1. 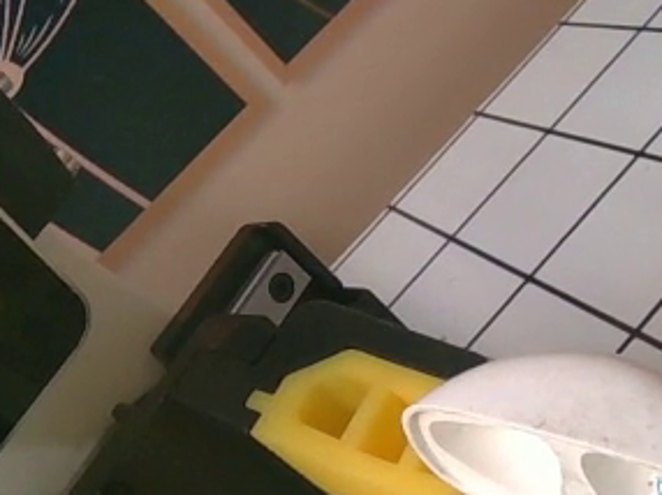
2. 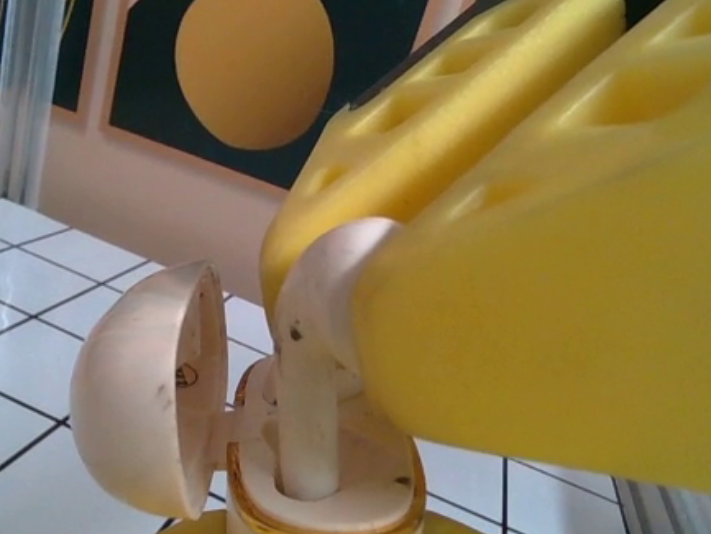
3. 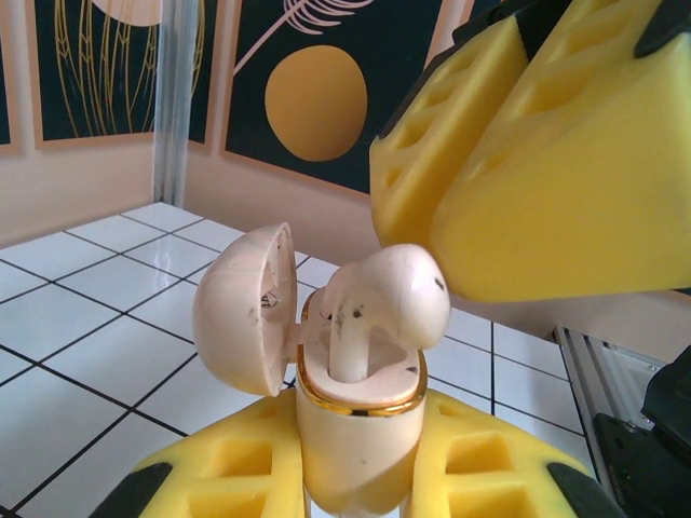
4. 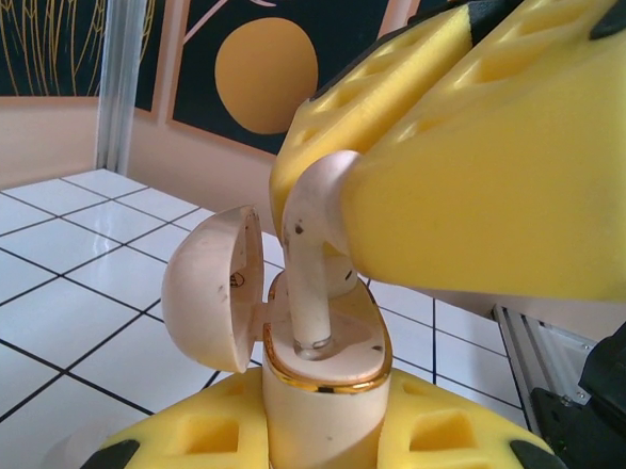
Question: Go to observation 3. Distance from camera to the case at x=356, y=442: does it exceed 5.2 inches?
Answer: No

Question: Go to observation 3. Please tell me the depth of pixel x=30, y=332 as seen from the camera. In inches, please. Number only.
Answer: 15.7

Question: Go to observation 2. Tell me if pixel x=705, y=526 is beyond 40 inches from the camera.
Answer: No

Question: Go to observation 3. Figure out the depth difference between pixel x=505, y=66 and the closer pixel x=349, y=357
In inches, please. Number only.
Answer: 0.9

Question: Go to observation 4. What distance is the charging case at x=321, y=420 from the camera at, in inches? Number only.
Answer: 2.6

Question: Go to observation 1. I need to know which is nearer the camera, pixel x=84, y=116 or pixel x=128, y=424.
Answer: pixel x=128, y=424

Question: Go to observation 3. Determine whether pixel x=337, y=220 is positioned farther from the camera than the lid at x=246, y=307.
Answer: Yes

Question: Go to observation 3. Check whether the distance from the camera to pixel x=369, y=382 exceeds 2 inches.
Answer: Yes

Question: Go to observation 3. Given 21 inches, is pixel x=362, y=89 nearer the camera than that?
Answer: No

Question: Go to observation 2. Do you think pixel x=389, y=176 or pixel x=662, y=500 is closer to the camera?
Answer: pixel x=389, y=176

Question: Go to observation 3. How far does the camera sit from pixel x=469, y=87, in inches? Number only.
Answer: 3.4

